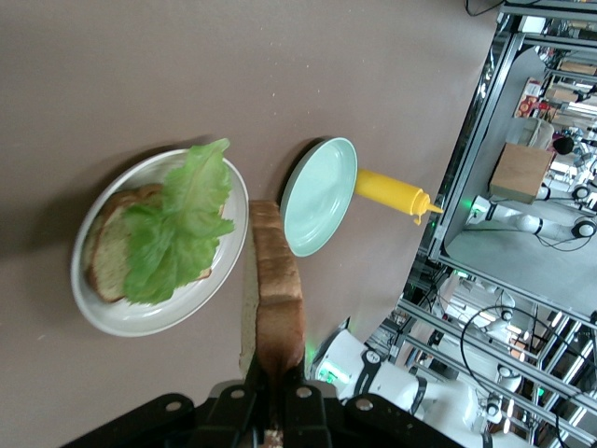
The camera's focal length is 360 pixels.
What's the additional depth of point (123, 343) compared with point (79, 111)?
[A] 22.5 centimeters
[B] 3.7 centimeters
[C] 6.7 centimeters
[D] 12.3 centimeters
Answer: [D]
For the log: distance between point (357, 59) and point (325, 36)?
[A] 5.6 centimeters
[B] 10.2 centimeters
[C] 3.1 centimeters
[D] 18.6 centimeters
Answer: [B]
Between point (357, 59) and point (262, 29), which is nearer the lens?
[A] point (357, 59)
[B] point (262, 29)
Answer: [B]
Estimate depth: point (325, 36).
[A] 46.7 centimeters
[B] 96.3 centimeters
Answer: [A]
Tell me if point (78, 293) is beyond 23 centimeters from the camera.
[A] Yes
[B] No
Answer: [A]
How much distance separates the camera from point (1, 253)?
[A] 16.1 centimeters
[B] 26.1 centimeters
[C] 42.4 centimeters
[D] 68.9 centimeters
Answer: [B]
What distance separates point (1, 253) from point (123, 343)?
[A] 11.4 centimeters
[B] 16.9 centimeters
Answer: [B]
